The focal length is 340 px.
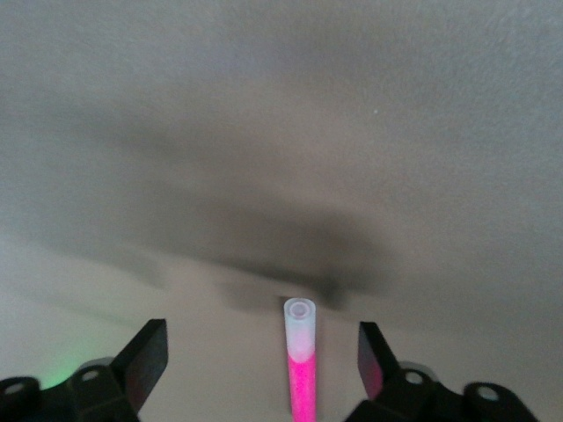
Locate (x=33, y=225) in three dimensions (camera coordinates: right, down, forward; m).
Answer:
(-0.131, 0.006, 0.177)

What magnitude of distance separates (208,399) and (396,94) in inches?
9.98

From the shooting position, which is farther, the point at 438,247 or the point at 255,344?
the point at 255,344

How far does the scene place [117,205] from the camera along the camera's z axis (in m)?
0.159

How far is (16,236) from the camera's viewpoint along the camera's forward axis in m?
0.185

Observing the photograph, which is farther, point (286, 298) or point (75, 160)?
point (286, 298)

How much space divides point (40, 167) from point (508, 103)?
187 mm

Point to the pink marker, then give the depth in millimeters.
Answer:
(299, 369), 197 millimeters

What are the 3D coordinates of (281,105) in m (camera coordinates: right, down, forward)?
(-0.001, -0.038, 0.119)

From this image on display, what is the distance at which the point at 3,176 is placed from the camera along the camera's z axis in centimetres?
16.0

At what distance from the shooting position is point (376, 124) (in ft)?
0.382

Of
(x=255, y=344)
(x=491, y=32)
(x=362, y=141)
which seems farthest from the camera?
(x=255, y=344)

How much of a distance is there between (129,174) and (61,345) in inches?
7.21

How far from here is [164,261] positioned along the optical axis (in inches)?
6.92

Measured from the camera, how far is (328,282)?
0.165 meters

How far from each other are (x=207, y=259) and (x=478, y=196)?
4.82 inches

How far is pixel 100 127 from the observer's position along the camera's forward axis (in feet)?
0.446

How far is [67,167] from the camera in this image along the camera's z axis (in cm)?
15.1
